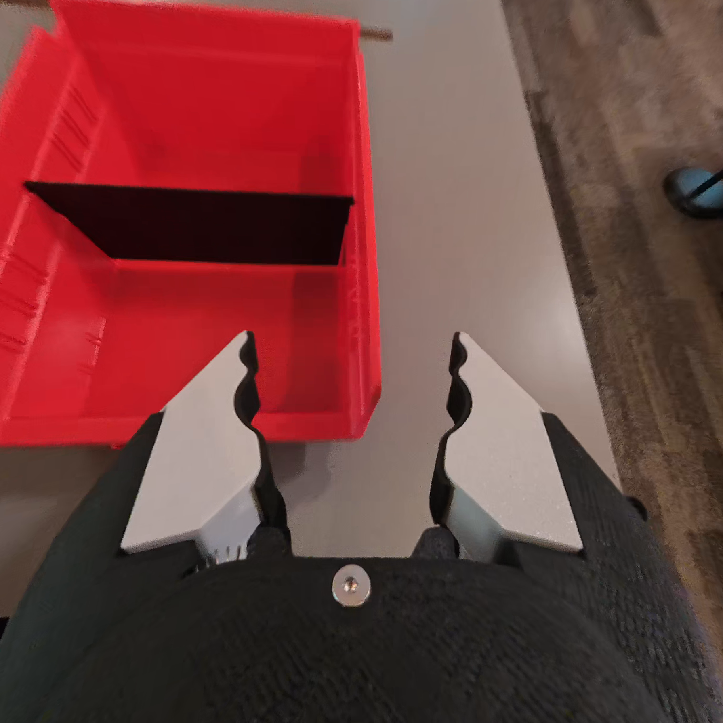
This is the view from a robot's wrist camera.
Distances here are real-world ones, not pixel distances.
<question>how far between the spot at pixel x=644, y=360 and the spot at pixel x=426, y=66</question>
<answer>113 centimetres</answer>
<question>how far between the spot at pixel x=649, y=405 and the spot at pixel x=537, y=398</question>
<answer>106 centimetres</answer>
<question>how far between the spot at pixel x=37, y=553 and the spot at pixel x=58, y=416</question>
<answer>9 centimetres</answer>
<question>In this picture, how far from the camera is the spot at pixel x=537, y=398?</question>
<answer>27 centimetres or so.</answer>
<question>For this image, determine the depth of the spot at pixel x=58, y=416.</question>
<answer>21 centimetres.</answer>
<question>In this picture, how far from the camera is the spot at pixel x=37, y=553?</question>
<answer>Estimated at 20 centimetres.</answer>
